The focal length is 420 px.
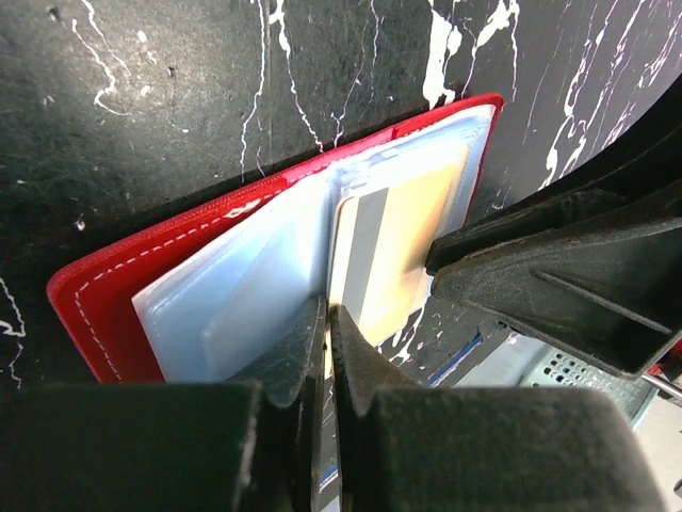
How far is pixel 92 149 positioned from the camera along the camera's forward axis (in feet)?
0.251

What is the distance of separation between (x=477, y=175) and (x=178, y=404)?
0.183 meters

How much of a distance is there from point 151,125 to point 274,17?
0.035 meters

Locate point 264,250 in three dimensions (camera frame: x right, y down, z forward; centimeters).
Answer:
(-1.9, -0.2, 11.3)

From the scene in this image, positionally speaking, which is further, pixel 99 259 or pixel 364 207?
pixel 364 207

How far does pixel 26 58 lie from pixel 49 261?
0.037 meters

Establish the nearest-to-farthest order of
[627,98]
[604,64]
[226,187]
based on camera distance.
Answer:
[226,187] → [604,64] → [627,98]

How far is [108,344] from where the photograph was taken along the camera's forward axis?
94 millimetres

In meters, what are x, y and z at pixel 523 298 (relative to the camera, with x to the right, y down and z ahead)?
(0.070, 0.015, 0.154)

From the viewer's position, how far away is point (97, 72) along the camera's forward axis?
0.233ft

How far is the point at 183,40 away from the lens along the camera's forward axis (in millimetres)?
78

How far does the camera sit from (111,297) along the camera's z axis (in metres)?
0.089

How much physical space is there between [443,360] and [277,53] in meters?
0.286

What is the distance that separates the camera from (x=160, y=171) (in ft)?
0.288

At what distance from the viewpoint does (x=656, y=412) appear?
691 millimetres

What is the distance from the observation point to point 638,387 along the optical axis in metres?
0.701

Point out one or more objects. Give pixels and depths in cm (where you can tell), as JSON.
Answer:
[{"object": "gold credit card", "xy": [395, 240], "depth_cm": 15.3}, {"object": "clear sleeves", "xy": [240, 304]}]

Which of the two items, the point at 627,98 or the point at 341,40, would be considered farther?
the point at 627,98
